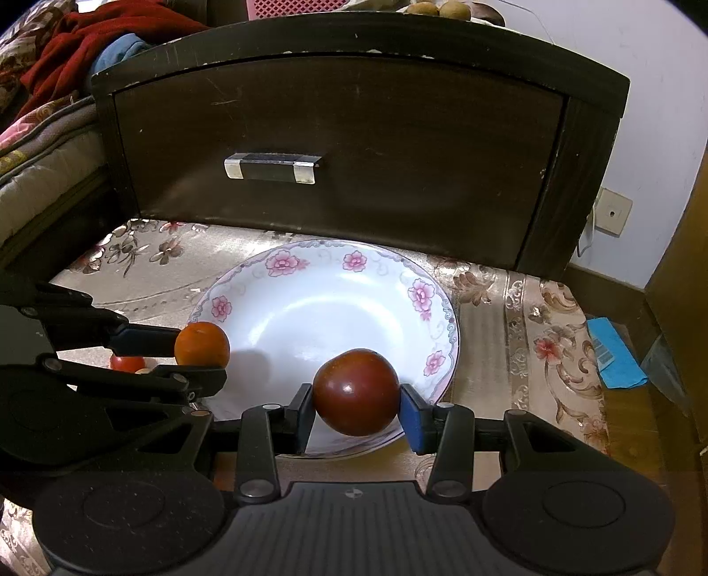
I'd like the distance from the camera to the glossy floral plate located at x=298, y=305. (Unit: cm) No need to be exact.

25 cm

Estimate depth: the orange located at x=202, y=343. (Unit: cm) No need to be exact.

17 cm

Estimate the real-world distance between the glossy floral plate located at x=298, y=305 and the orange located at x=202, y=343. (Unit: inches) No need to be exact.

4 in

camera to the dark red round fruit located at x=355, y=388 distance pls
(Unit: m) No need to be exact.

0.12 m

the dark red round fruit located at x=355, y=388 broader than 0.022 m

yes

